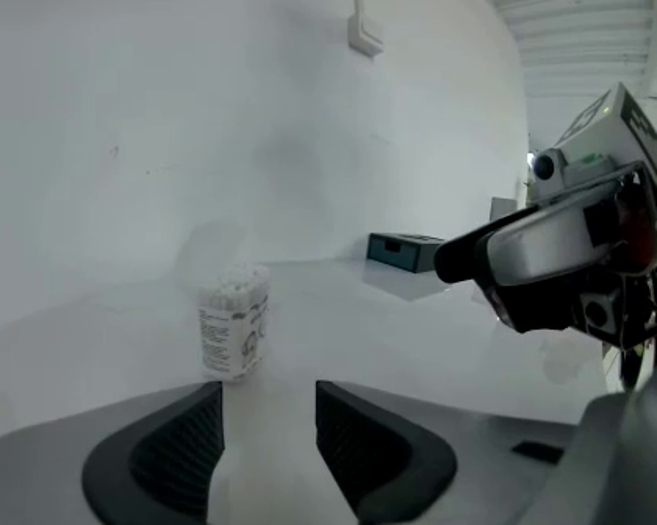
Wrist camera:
Q1. The spot at pixel [94, 392] nearer to the lens than the spot at pixel [252, 100]?
A1. Yes

Q2. The spot at pixel [435, 360] nearer to the lens than the spot at pixel [415, 267]?
A2. Yes

Q3. The spot at pixel [324, 225] nearer to the lens than the spot at pixel [186, 358]?
A3. No

Q4. Can you tell how far the spot at pixel [175, 183] is from the camera?
A4. The depth is 13.2 inches.

Q5. How far is the spot at pixel [94, 392] away from the spot at pixel [175, 183]?
A5. 13.6 inches or so.

Q6. Determine the distance from the spot at pixel [415, 267] to the spot at pixel [252, 100].
A6. Roughly 19.4 inches in a straight line.

